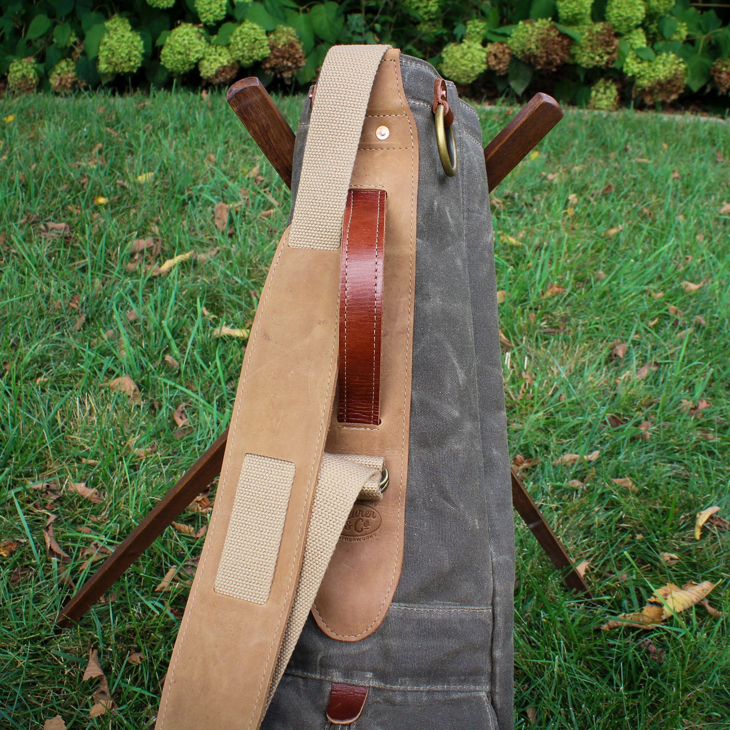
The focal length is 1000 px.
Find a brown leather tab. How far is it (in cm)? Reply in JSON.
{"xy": [361, 307], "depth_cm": 72.3}
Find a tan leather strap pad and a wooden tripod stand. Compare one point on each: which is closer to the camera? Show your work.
Tan leather strap pad: at (382, 549), depth ~ 78.0 cm
Wooden tripod stand: at (209, 462), depth ~ 95.8 cm
Depths: 78.0 < 95.8
Answer: tan leather strap pad
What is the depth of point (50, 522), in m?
1.186
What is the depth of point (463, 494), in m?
0.812
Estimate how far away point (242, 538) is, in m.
0.736
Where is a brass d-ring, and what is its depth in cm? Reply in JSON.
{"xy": [445, 143], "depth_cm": 80.7}
